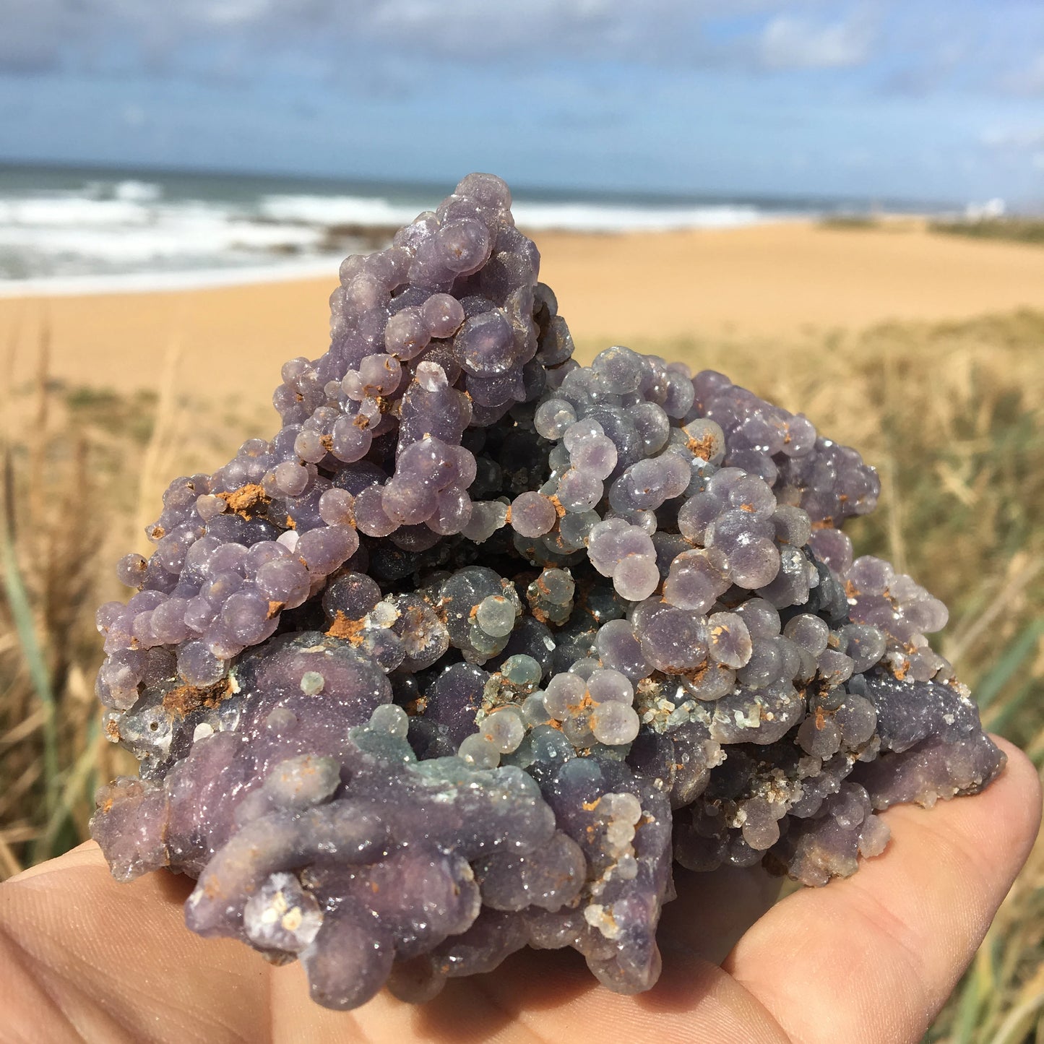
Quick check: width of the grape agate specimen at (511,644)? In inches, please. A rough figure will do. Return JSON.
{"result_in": 4}
